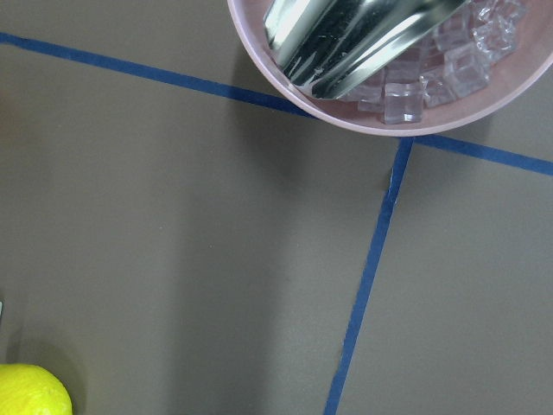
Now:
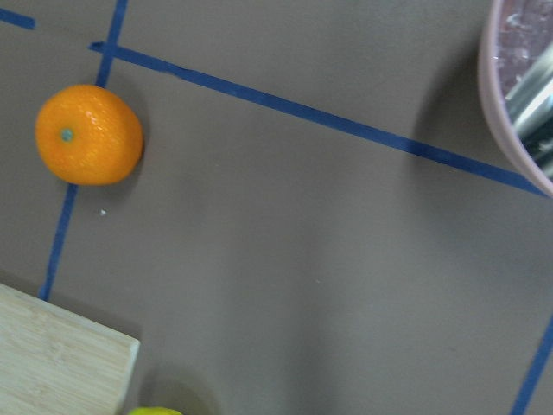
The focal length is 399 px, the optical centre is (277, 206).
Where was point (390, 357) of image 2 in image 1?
[234, 295]
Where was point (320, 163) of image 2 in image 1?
[153, 116]
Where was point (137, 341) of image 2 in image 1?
[1, 303]
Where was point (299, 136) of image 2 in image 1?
[132, 91]
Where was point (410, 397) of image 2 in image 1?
[257, 331]
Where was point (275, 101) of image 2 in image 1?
[107, 61]
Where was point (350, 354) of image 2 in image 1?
[198, 296]
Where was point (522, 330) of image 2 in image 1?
[349, 257]
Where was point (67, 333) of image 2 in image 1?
out of view
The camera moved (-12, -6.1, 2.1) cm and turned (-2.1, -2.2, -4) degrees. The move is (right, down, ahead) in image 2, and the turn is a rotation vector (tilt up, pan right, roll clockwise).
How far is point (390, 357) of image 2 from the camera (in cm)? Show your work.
Same point in image 1: (234, 295)
Lens distortion: small
With the camera's turn undone = (234, 295) rotated by (2.1, 2.2, 4) degrees = (244, 277)
Disparity in x = 244 - 390 = -146 px
Pixels from centre = 244 - 277 = -33 px
Depth = (focal length × move right - pixels from centre × move ahead) / disparity = (399 × (-12) - (-33) × 2.1) / (-146) = (-4788 - (-69.3)) / (-146) = -4718.7 / (-146) = 32.3 cm
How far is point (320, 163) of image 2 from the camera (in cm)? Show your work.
Same point in image 1: (153, 116)
Lens distortion: small
With the camera's turn undone = (153, 116) rotated by (2.1, 2.2, 4) degrees = (176, 94)
Disparity in x = 176 - 320 = -144 px
Pixels from centre = 176 - 277 = -101 px
Depth = (focal length × move right - pixels from centre × move ahead) / disparity = (399 × (-12) - (-101) × 2.1) / (-144) = (-4788 - (-212.1)) / (-144) = -4575.9 / (-144) = 31.8 cm
